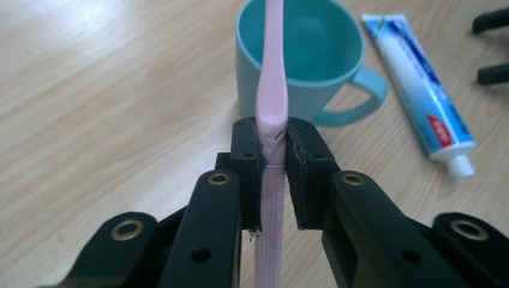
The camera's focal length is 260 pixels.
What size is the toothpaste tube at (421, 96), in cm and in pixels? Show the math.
True size ≈ 20.6 cm
Endpoints: (377, 16), (466, 175)
Size in pixels = √((466 − 377)² + (175 − 16)²) = 182 px
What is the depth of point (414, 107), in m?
0.265
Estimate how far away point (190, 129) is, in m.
0.247
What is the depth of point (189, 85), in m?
0.264
